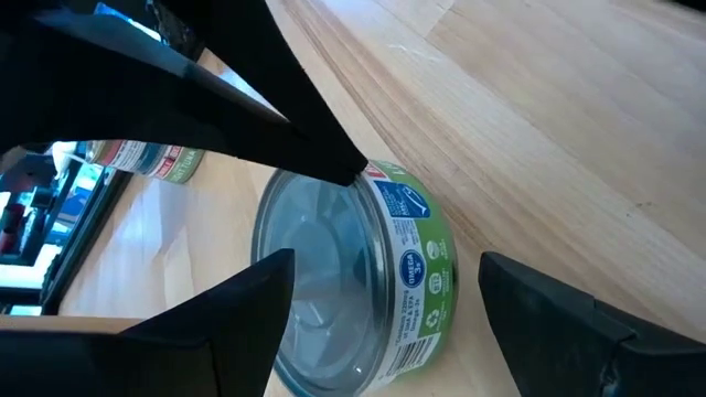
Per the wrist feed, pointing the jaws at the canned seafood tin at pixel (x=366, y=232) needs a move up.
